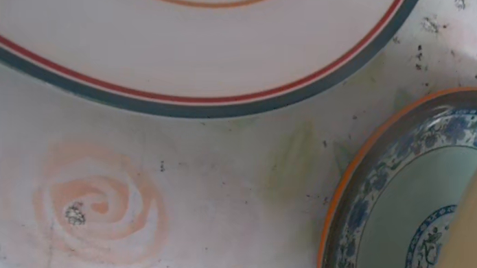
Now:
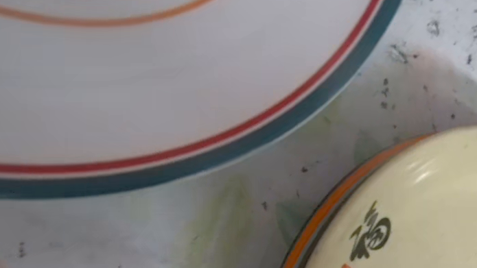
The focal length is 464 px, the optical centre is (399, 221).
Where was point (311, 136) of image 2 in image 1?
[360, 90]
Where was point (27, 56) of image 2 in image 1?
[179, 27]
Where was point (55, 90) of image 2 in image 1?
[196, 49]
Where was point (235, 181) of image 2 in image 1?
[303, 124]
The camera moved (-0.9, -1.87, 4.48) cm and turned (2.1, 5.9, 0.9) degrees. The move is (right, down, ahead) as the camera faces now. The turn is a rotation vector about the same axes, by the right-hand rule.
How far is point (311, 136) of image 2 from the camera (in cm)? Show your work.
Same point in image 1: (360, 90)
Lens distortion: small, but non-square pixels can throw off triangulation
Estimated depth ≈ 16.2 cm
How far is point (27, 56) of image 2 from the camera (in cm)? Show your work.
Same point in image 1: (179, 27)
Lens distortion: small, but non-square pixels can throw off triangulation
Estimated depth ≈ 9.1 cm
